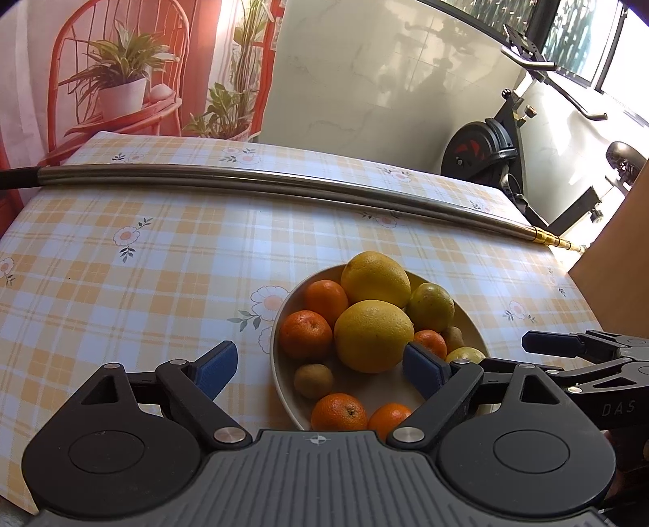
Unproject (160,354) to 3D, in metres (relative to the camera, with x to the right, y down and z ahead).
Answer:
(-0.122, 0.061, 0.206)

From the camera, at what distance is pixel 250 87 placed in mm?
950

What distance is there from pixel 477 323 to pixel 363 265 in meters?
0.166

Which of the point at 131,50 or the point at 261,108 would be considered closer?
the point at 131,50

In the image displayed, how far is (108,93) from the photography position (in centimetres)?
46.0

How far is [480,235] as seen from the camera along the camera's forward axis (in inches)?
17.27

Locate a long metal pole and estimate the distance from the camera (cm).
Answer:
(260,183), 36.0 cm

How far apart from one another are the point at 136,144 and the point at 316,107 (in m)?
1.067

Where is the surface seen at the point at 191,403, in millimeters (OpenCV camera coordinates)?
(-34, 35, 72)

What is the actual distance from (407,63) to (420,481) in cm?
157.0

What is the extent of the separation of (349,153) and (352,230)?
126.0cm

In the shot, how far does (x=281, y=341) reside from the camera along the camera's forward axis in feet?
0.691

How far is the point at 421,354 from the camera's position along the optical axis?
12.2 centimetres

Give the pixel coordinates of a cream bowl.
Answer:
(277, 365)

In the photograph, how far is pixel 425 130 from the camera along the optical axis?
4.648 feet

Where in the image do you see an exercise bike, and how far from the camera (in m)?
(495, 150), 1.045 m

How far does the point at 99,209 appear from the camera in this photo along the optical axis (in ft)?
0.953

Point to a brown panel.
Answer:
(621, 235)

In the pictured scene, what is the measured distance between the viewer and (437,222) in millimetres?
428

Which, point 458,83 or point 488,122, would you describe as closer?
point 488,122

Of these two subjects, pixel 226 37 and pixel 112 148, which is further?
pixel 226 37
